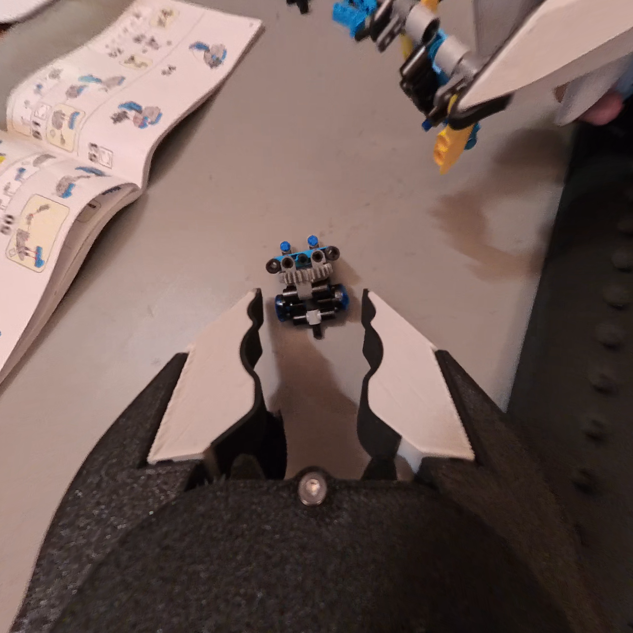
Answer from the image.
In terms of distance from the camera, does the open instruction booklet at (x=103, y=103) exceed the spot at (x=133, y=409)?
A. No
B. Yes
B
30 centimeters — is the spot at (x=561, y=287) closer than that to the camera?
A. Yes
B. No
A
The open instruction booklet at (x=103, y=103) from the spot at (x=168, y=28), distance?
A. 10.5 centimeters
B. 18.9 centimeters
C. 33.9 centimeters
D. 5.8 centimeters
A
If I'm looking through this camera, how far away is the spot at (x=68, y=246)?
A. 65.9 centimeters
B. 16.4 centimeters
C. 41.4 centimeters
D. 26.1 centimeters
B
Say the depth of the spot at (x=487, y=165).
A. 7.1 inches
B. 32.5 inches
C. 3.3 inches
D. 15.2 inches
A
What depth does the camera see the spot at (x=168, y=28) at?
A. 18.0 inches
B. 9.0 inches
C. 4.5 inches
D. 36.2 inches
B
